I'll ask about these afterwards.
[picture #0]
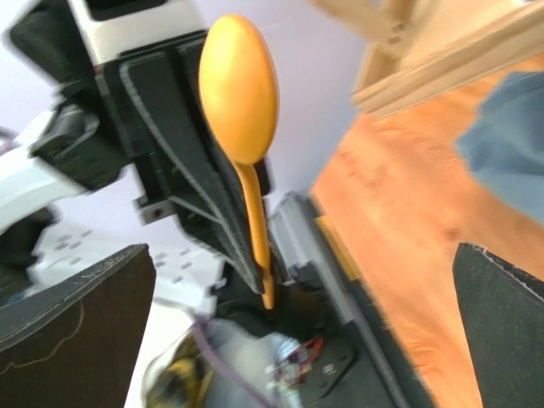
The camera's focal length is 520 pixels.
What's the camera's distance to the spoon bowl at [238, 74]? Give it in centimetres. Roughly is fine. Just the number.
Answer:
14
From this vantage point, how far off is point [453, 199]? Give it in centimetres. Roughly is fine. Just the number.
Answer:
53
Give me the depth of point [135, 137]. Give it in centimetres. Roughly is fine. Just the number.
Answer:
27
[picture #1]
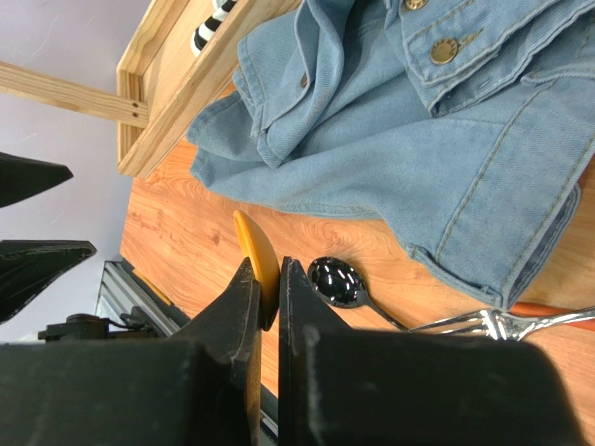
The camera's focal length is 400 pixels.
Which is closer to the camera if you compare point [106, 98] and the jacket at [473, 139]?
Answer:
jacket at [473, 139]
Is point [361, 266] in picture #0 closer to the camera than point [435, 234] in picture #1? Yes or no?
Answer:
No.
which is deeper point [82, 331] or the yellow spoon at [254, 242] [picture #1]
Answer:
point [82, 331]
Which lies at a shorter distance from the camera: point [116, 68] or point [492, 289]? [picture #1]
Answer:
point [492, 289]
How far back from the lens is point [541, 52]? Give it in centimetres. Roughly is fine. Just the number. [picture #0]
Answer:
50
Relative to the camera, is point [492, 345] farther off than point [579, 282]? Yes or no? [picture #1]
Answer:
No.
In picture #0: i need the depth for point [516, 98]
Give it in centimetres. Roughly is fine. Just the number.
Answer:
41
